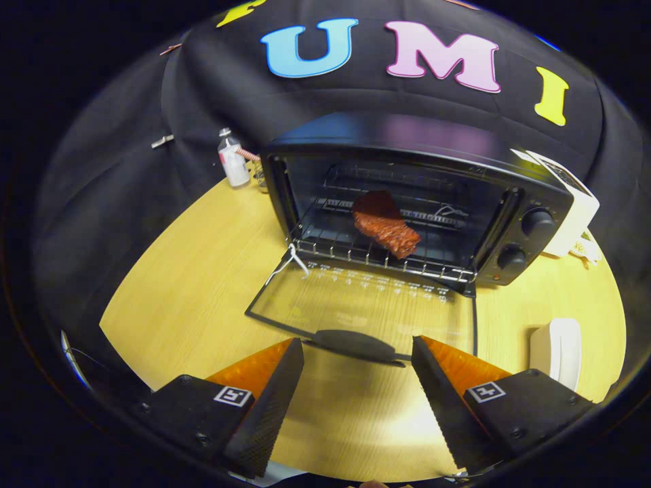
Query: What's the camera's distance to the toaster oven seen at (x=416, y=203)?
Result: 32.8 cm, roughly.
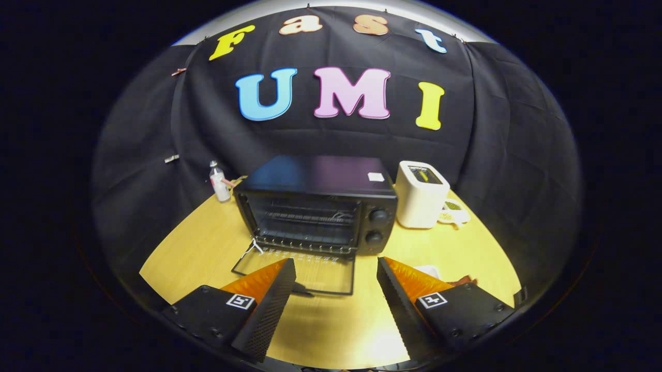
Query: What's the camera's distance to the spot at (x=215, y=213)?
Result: 52.5 cm, roughly.
